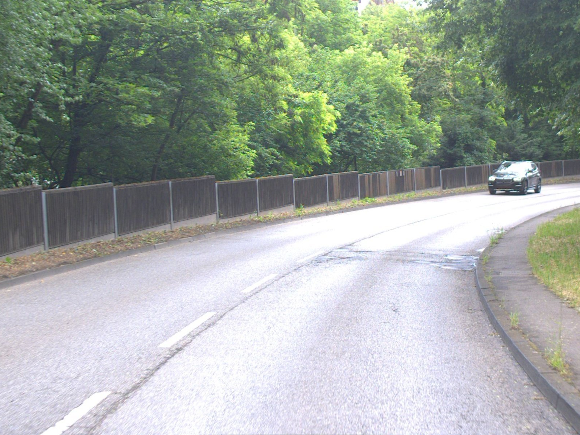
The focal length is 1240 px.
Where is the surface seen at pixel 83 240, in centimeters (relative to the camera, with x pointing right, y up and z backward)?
(-369, -41, -2219)

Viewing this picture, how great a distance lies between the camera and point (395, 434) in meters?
7.91

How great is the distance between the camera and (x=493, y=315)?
15505 millimetres

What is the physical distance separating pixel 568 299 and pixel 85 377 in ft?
25.5

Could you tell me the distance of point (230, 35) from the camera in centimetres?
3098

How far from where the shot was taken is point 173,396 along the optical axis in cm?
928

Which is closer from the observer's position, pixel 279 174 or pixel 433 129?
pixel 279 174

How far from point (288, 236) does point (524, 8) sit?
10.3 meters

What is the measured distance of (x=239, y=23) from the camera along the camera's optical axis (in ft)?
99.3

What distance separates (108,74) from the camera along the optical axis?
29185mm

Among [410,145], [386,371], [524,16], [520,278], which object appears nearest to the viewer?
[386,371]

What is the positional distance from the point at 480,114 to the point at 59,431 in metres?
61.6

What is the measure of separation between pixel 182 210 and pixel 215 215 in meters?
2.87

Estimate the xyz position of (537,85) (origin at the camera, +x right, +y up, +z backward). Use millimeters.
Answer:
(5049, 2683, -25333)

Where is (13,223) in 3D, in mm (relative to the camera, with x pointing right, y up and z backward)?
(-4208, -89, -18902)

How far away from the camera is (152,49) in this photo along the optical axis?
2984 cm

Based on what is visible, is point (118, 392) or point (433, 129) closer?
point (118, 392)

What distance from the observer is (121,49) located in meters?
31.1

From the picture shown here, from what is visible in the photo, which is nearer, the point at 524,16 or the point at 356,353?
the point at 356,353

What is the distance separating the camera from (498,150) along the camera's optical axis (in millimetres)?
69400

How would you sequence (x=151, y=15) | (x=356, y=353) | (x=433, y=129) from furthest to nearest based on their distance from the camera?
1. (x=433, y=129)
2. (x=151, y=15)
3. (x=356, y=353)

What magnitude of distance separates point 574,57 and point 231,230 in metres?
11.5

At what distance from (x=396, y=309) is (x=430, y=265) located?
7.57 metres
